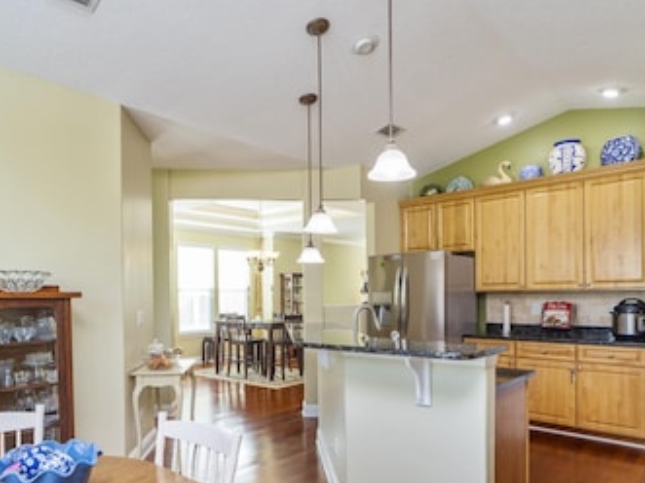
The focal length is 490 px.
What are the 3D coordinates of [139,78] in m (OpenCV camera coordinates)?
(-1.21, -1.04, 3.22)

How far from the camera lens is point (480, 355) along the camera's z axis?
2143 millimetres

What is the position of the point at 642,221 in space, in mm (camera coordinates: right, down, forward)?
(2687, -134, 4378)

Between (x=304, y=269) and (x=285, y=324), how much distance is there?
2560 millimetres

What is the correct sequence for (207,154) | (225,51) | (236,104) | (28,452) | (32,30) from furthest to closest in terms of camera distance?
(207,154), (236,104), (225,51), (32,30), (28,452)

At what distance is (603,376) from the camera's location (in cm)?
427

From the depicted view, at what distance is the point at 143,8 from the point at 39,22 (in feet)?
1.80

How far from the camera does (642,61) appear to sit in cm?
386

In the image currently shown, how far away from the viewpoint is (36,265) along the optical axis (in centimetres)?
292

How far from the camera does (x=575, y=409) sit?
4.39 meters

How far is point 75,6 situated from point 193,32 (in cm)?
64

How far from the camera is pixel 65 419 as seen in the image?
2.63m

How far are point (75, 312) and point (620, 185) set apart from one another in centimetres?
454

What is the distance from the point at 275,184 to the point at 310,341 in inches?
124

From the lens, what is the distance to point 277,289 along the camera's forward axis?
10637 millimetres

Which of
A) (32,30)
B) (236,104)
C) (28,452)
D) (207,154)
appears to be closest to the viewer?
(28,452)

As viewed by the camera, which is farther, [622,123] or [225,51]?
[622,123]

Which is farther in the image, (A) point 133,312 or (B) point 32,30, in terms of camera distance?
(A) point 133,312

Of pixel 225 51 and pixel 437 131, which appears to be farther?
pixel 437 131

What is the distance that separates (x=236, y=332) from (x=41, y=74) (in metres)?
5.89

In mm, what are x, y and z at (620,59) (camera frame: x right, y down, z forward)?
(2135, -1282, 3859)

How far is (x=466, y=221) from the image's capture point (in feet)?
17.8

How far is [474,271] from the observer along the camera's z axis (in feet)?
17.4
